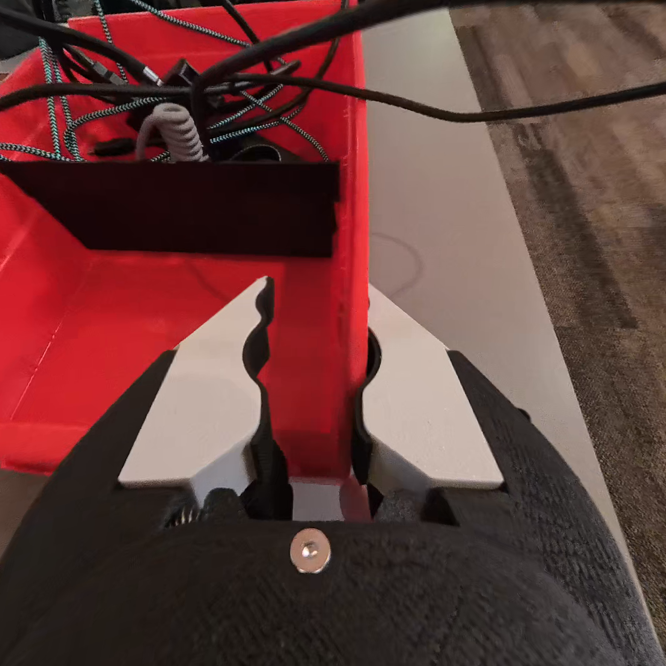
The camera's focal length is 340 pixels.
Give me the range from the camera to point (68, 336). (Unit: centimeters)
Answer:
21.5 centimeters
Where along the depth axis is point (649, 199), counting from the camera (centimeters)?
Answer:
123.9 centimeters
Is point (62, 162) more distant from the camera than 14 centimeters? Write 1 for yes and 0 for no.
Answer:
1
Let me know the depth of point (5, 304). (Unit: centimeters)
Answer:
18.7 centimeters
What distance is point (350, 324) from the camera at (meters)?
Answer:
0.107 meters
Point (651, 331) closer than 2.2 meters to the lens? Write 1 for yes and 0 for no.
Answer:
1
